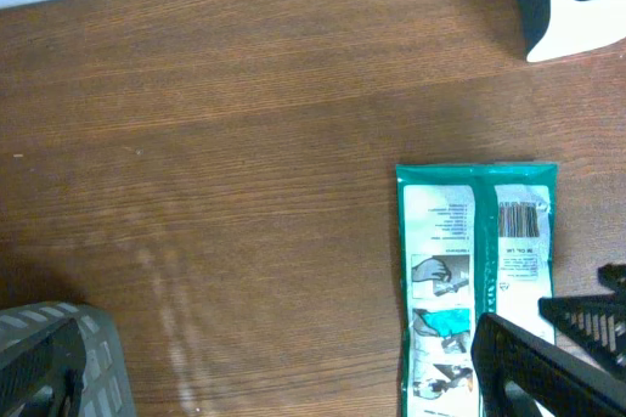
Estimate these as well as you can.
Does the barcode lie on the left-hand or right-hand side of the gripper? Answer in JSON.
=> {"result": "right"}
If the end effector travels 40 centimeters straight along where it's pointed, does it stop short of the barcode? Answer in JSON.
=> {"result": false}
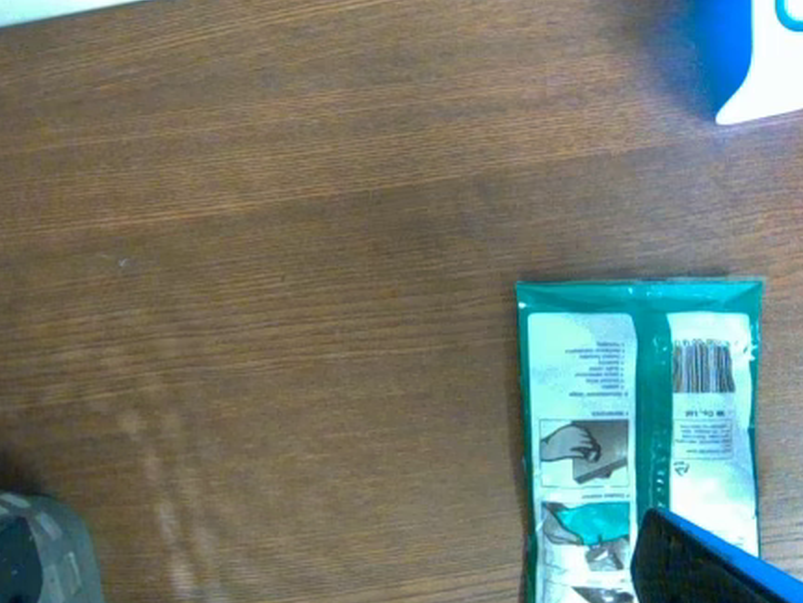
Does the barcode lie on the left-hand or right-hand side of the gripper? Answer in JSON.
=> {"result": "right"}
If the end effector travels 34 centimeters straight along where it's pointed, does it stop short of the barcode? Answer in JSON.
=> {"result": false}
